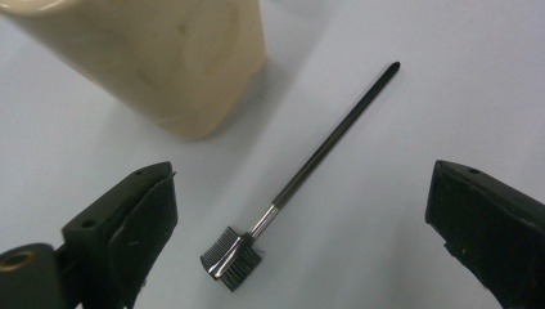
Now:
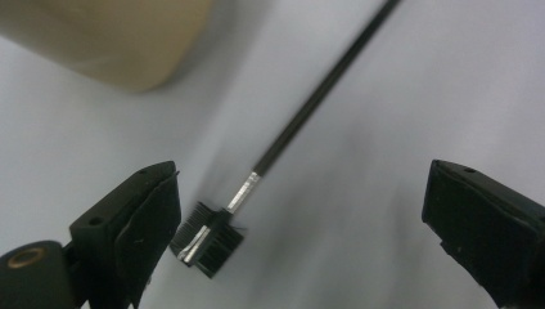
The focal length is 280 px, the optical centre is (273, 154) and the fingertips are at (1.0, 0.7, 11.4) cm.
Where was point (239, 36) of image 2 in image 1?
[267, 103]
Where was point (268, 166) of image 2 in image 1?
[285, 200]
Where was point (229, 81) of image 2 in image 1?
[258, 135]
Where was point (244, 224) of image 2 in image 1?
[263, 247]
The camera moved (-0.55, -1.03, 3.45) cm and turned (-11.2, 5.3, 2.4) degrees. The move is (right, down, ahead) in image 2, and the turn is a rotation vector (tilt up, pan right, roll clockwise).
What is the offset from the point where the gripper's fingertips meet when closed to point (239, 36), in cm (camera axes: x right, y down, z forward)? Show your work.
Same point in image 1: (267, 103)
Lens distortion: small
Without the rotation = (267, 103) rotated by (11.2, -5.3, -2.4) degrees = (236, 44)
Disparity in y = 44 − 36 = 8 px, too small to triangulate
Depth ≈ 13.0 cm
Right of the camera = (x − centre x) × depth / focal length = (239 − 273) × 13.0 / 280 = -1.6 cm
Down from the camera = (y − centre y) × depth / focal length = (36 − 154) × 13.0 / 280 = -5.5 cm
Offset = (right, down, depth) − fingertips = (-1.6, -5.5, 13.0) − (1.0, 0.7, 11.4) = (-2.6, -6.2, 1.6) cm
Between the fingers? no
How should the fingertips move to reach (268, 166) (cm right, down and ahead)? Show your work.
Same point in image 1: (285, 200)
Lens distortion: small
Without the rotation = (285, 200) rotated by (11.2, -5.3, -2.4) degrees = (260, 145)
Disparity in y = 145 − 166 = -21 px
Pixels from centre = 145 − 154 = -9 px
Depth = (focal length × move down − pixels from centre × move ahead) / disparity = (280 × (-1.03) − (-9) × 3.45) / (-21) = (-288.4 − (-31.05)) / (-21) = -257.35 / (-21) = 12.3 cm
Right of the camera = (x − centre x) × depth / focal length = (268 − 273) × 12.3 / 280 = -0.2 cm
Down from the camera = (y − centre y) × depth / focal length = (166 − 154) × 12.3 / 280 = 0.5 cm
Offset = (right, down, depth) − fingertips = (-0.2, 0.5, 12.3) − (1.0, 0.7, 11.4) = (-1.2, -0.2, 0.9) cm
Between the fingers? maybe
